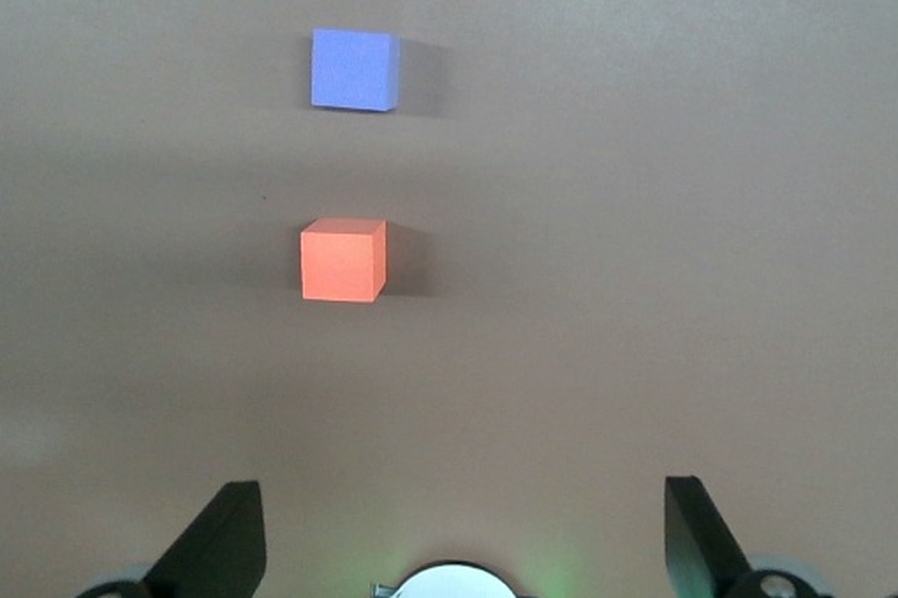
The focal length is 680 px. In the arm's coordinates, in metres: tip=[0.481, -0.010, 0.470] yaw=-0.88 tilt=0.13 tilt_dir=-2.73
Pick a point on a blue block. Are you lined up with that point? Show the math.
Blue block: at (354, 62)
Spot straight below the gripper: (510, 183)
Offset right in the picture ≈ -0.119 m
Offset up in the picture ≈ 0.109 m
Picture right, in the arm's axes = (cos(yaw), sin(yaw)) = (cos(-0.88), sin(-0.88)) = (0.637, -0.771)
Picture up, in the arm's axes = (-sin(yaw), cos(yaw)) = (0.771, 0.637)
Move = offset right × picture right + offset up × picture up = -0.119 × (0.637, -0.771) + 0.109 × (0.771, 0.637) = (0.008, 0.161) m
Goal = tip + move = (0.481, -0.010) + (0.008, 0.161) = (0.489, 0.151) m
Distance to move = √(0.008² + 0.161²) = 0.161 m
Lined up (within 0.02 m)? 0.161 ≥ 0.02, so no
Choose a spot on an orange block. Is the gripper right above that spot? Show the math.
Orange block: at (342, 248)
Spot straight below the gripper: (510, 183)
Offset right in the picture ≈ -0.141 m
Offset up in the picture ≈ -0.045 m
Picture right, in the arm's axes = (cos(yaw), sin(yaw)) = (cos(-0.88), sin(-0.88)) = (0.637, -0.771)
Picture up, in the arm's axes = (-sin(yaw), cos(yaw)) = (0.771, 0.637)
Move = offset right × picture right + offset up × picture up = -0.141 × (0.637, -0.771) + (-0.045) × (0.771, 0.637) = (-0.125, 0.080) m
Goal = tip + move = (0.481, -0.010) + (-0.125, 0.080) = (0.356, 0.070) m
Distance to move = √((-0.125)² + 0.080²) = 0.148 m
Lined up (within 0.02 m)? 0.148 ≥ 0.02, so no
